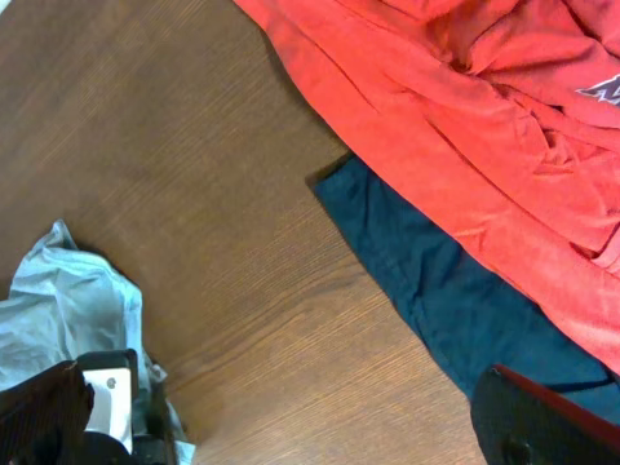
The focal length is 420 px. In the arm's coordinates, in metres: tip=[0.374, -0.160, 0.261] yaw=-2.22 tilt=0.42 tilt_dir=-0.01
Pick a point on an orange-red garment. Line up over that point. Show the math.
Orange-red garment: pixel (506, 102)
Where the gripper would land: (363, 245)
Error right in the picture ≈ 0.093 m
Error up in the picture ≈ 0.104 m
Picture right, in the arm's axes = (cos(yaw), sin(yaw)) = (cos(-2.22), sin(-2.22)) = (-0.605, -0.797)
Picture up, in the arm's axes = (-sin(yaw), cos(yaw)) = (0.797, -0.605)
Move = error right × picture right + error up × picture up = 0.093 × (-0.605, -0.797) + 0.104 × (0.797, -0.605) = (0.027, -0.137) m
New position = tip + move = (0.374, -0.160) + (0.027, -0.137) = (0.401, -0.297) m
Distance to move = √(0.027² + (-0.137)²) = 0.140 m
Lined up to begin with (within 0.02 m)? 0.140 ≥ 0.02, so no
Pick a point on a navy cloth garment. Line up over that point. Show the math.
Navy cloth garment: pixel (481, 327)
Where the gripper would land: (363, 245)
Error right in the picture ≈ 0.091 m
Error up in the picture ≈ -0.057 m
Picture right, in the arm's axes = (cos(yaw), sin(yaw)) = (cos(-2.22), sin(-2.22)) = (-0.605, -0.797)
Picture up, in the arm's axes = (-sin(yaw), cos(yaw)) = (0.797, -0.605)
Move = error right × picture right + error up × picture up = 0.091 × (-0.605, -0.797) + (-0.057) × (0.797, -0.605) = (-0.100, -0.038) m
New position = tip + move = (0.374, -0.160) + (-0.100, -0.038) = (0.274, -0.198) m
Distance to move = √((-0.100)² + (-0.038)²) = 0.107 m
Lined up to begin with (within 0.02 m)? 0.107 ≥ 0.02, so no
